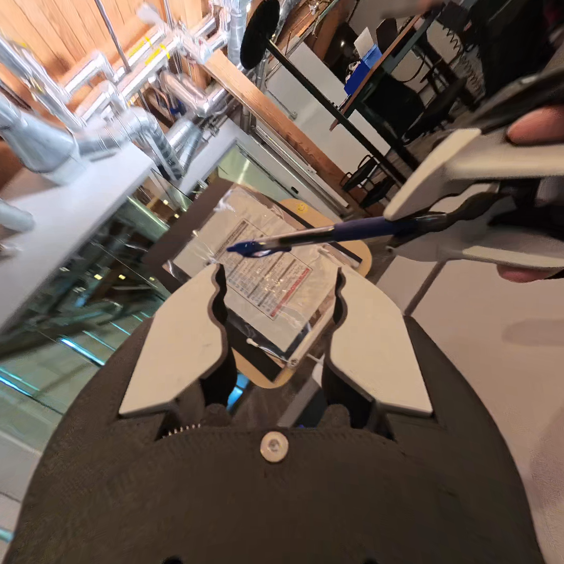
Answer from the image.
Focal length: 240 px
Less than 1 meter from the camera: is that where the point at (x=173, y=244) is?
yes
The point at (x=95, y=60) is how far from the camera? Give it in meters.
2.03
Find how much deeper the point at (x=77, y=186) is than the point at (x=458, y=220) in this image. Give it in meters.
2.21
How far does the camera sit from the point at (x=10, y=293)? Give it in meters.
2.22
The point at (x=21, y=482) is it farther from camera than the point at (x=125, y=366)?
yes
Please estimate how far the point at (x=125, y=366) lies from the point at (x=173, y=244). Give it in meters.
0.50
